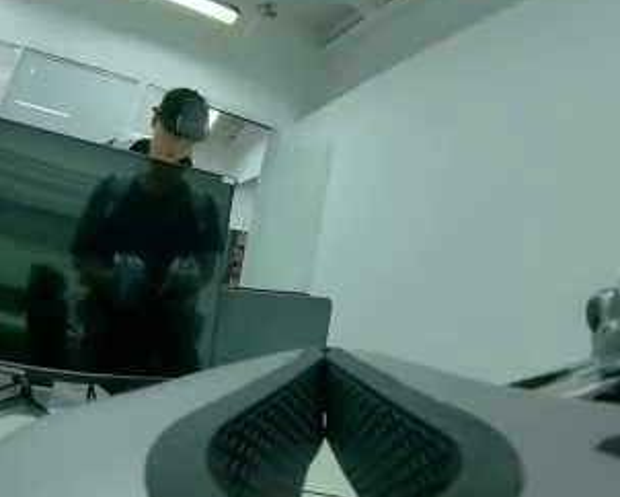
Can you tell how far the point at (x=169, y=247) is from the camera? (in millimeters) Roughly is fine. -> 478 millimeters.
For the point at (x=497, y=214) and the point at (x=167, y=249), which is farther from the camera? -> The point at (x=497, y=214).
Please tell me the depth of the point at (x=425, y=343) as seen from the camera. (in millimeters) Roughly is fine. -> 1507 millimeters.
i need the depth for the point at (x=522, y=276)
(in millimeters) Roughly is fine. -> 1130 millimeters.
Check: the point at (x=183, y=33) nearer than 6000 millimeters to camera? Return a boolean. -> True
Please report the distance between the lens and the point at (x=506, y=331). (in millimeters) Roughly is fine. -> 1169 millimeters.
